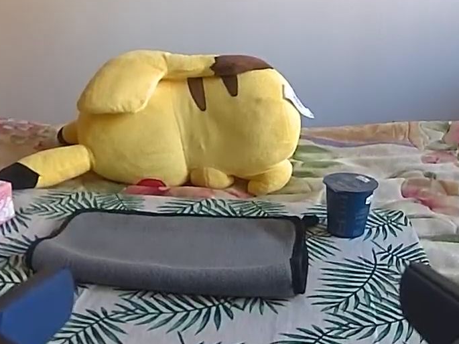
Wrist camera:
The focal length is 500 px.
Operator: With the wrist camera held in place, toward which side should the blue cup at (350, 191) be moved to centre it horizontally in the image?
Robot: left
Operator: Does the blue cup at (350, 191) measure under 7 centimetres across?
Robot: Yes
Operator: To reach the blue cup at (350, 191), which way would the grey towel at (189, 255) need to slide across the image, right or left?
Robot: right
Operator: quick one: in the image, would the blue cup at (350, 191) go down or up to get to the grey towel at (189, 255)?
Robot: down
